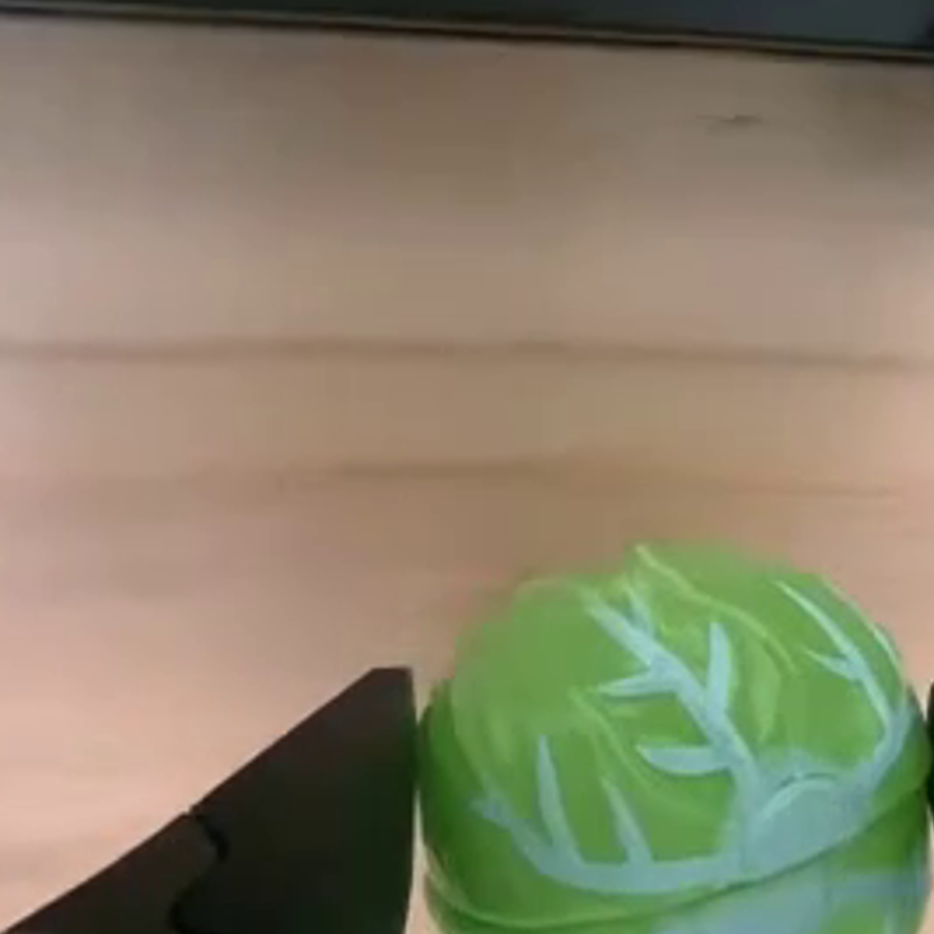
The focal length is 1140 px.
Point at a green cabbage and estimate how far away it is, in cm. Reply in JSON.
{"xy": [669, 813], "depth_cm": 8.9}
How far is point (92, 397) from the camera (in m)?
0.135
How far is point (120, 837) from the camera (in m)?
0.153
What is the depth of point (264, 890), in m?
0.066
